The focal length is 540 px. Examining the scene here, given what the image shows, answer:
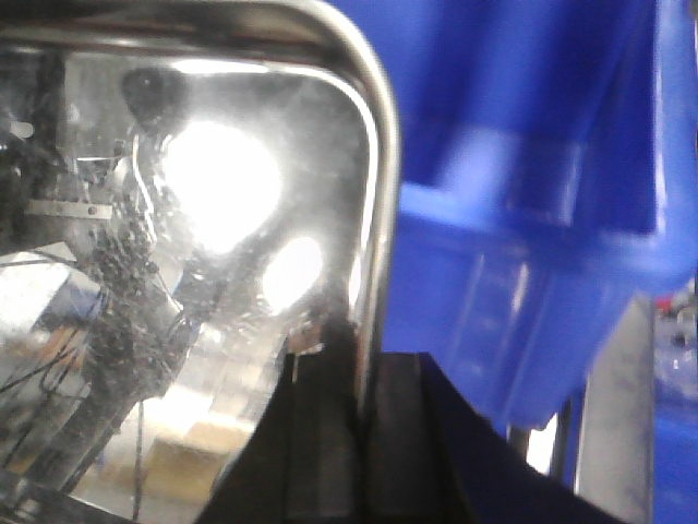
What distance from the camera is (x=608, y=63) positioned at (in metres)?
0.451

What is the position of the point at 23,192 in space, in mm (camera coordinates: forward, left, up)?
(179, 107, 17)

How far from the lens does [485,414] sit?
327 mm

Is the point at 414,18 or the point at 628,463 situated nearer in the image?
the point at 628,463

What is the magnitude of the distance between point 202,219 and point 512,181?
391mm

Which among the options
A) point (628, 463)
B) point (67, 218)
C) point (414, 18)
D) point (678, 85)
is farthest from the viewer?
point (414, 18)

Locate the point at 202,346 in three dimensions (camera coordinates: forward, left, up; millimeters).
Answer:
(157, 42, -29)

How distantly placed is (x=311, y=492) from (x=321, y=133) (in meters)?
0.096

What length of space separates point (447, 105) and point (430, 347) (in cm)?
30.8

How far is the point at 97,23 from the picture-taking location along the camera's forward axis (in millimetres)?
167

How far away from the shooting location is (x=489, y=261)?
21.8 centimetres

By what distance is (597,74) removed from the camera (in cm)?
46.0

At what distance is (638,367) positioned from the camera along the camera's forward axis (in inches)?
13.42

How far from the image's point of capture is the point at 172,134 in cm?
16.3

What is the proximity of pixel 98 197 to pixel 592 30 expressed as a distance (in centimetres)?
41.5

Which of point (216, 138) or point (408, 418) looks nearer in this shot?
point (408, 418)

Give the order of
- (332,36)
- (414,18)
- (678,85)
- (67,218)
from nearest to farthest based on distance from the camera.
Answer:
(332,36)
(67,218)
(678,85)
(414,18)

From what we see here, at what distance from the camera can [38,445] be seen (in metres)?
0.163

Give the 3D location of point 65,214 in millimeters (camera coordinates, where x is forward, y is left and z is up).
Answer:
(173, 90, 10)

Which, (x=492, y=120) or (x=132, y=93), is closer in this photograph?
(x=132, y=93)

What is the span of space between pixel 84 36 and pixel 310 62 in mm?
76

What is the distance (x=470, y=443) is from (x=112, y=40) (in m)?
0.157

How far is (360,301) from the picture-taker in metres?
0.128
